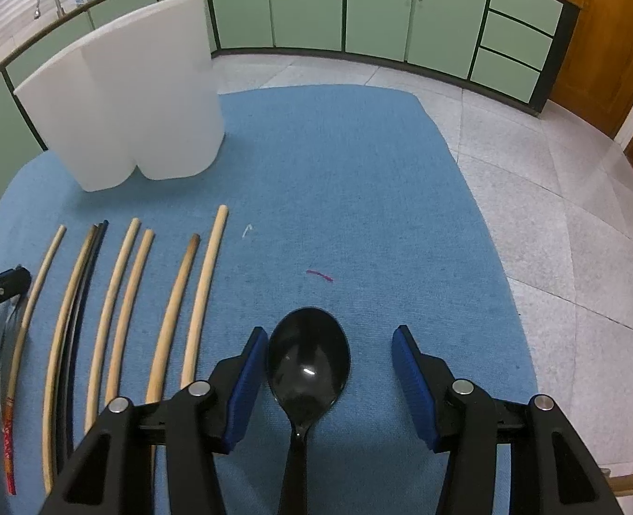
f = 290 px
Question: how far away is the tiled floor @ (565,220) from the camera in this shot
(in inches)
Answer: 31.0

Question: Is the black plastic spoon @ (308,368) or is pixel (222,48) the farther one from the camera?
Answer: pixel (222,48)

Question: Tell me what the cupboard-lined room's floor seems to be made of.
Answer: Pale stone or ceramic tiles

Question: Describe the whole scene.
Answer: A blue-covered table with a rounded edge holds a row of light wooden and dark sticks on the left, a black spoon near the middle and a white container at the back. Two black gripper fingers with blue pads reach in from the bottom. Behind the table are pale green cabinets with dark trim and a light tiled floor.

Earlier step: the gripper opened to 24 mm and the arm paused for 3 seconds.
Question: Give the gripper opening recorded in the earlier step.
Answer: 24 mm

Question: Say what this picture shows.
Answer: A robot gripper is held over a blue cloth-covered table with a black spoon, several chopstick-like sticks and a white container on it.

